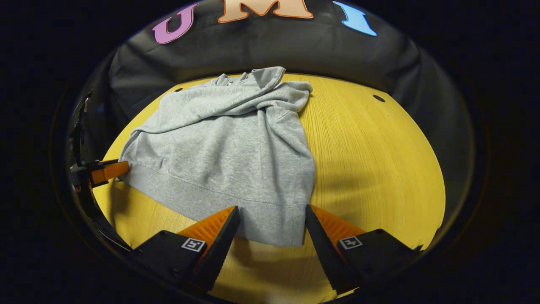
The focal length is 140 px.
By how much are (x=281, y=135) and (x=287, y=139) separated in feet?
0.042

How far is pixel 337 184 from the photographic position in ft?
0.523

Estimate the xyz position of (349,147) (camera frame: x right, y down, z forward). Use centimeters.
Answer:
(13.2, -1.6, 19.8)

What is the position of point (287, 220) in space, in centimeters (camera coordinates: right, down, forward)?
(1.9, 8.3, 13.7)

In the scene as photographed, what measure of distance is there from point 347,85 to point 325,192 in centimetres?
48.5

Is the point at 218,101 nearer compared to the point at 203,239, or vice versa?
the point at 203,239

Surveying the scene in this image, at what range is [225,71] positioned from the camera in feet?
1.560

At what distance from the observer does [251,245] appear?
0.390ft

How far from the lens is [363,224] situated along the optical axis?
0.119 metres

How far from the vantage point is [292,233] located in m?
0.125

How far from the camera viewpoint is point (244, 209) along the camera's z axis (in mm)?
145

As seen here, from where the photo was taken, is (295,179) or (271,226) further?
(295,179)

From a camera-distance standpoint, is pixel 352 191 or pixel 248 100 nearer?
pixel 352 191

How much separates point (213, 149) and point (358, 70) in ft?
2.035

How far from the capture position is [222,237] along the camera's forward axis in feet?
0.271

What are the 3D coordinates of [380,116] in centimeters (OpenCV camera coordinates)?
(29.9, -12.0, 25.9)

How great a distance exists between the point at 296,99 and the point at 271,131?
4.47 inches

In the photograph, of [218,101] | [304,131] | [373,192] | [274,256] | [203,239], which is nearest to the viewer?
[203,239]

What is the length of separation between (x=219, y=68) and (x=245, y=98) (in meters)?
0.436

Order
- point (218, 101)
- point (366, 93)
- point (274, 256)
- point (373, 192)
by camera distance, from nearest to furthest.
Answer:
point (274, 256) → point (373, 192) → point (218, 101) → point (366, 93)

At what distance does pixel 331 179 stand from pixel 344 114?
7.37 inches

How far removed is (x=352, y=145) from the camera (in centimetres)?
20.0

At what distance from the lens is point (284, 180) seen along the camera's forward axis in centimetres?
16.6
